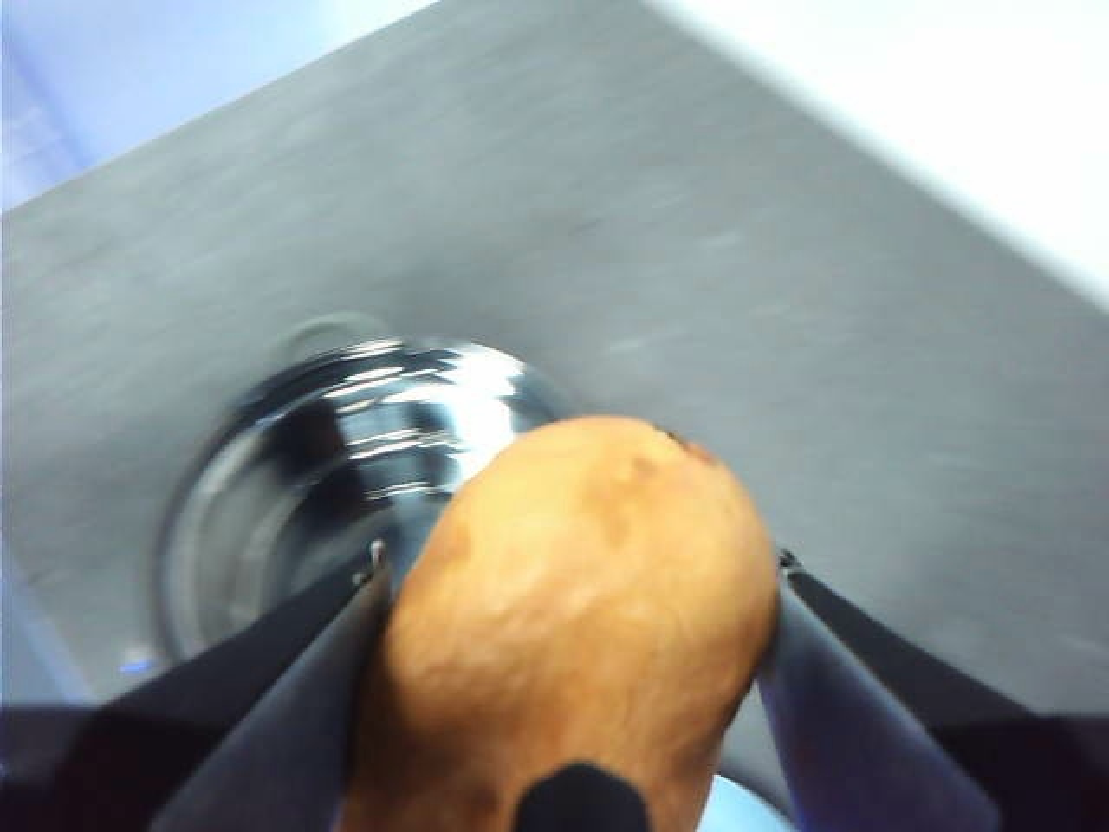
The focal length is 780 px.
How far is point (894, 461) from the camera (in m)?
0.577
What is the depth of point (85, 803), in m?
0.057
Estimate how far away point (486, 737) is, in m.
0.092
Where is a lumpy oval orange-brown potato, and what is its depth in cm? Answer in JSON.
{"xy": [583, 619], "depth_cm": 9.2}
